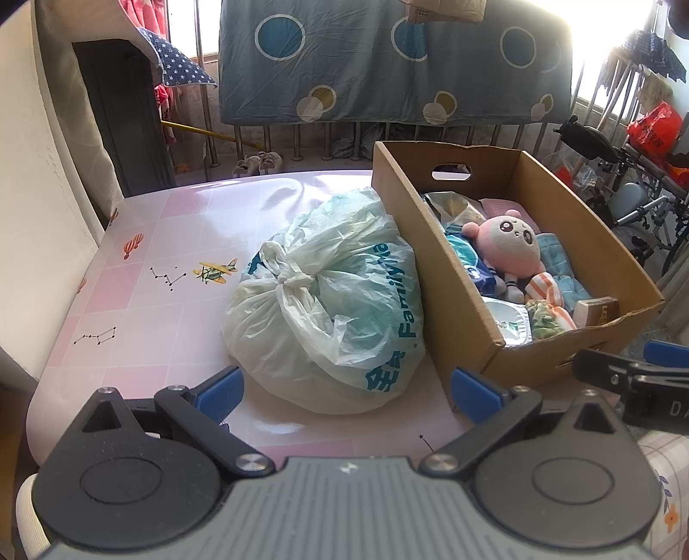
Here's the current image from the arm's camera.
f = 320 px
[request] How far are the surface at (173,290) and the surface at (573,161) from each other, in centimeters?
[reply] Roughly 188.6 cm
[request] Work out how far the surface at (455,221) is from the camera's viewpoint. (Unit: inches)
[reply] Roughly 17.7 in
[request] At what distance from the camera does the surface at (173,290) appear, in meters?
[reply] Roughly 0.405 m
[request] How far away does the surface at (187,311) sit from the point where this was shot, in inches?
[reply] Roughly 15.0 in
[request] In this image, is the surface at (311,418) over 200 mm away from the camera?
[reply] Yes
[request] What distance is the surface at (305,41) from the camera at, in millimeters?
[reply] Roughly 1036 mm
